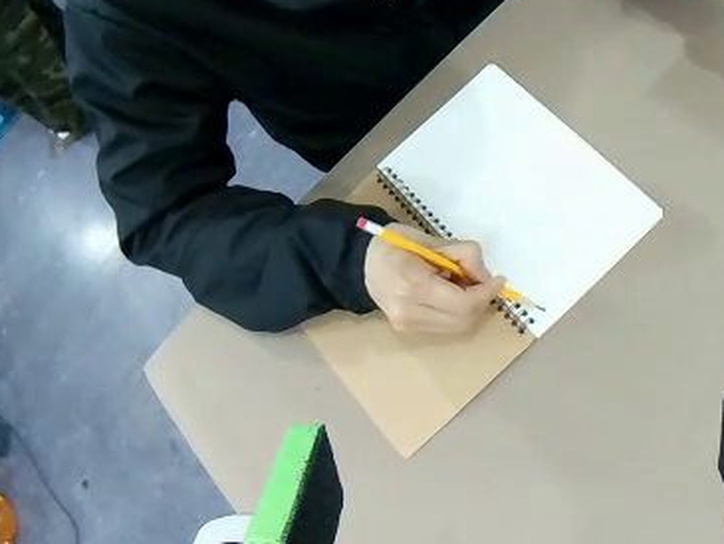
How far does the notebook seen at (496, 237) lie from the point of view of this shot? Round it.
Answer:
Close to 0.57 meters.
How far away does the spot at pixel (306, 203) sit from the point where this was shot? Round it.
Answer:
About 0.65 meters from the camera.
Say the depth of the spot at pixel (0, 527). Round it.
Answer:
1.73 meters, roughly.
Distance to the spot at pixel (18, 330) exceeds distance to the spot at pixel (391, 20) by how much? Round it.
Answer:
1.31 meters farther.
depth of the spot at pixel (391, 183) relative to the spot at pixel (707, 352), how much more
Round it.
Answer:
Looks like 0.13 meters.
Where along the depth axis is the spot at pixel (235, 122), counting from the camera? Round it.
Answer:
Around 1.85 meters.
